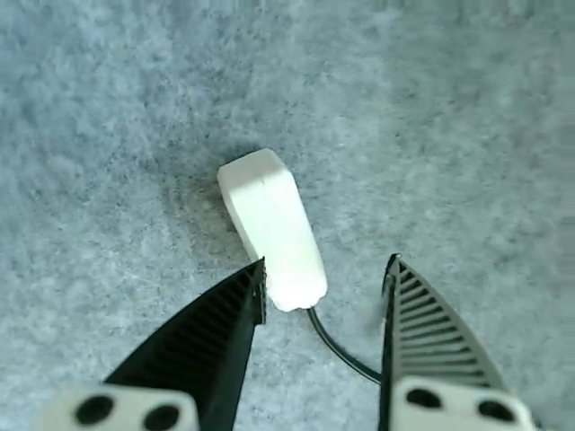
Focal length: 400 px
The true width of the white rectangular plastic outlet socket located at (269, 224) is 2.3 centimetres.
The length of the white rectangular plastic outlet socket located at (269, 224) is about 5.6 centimetres.
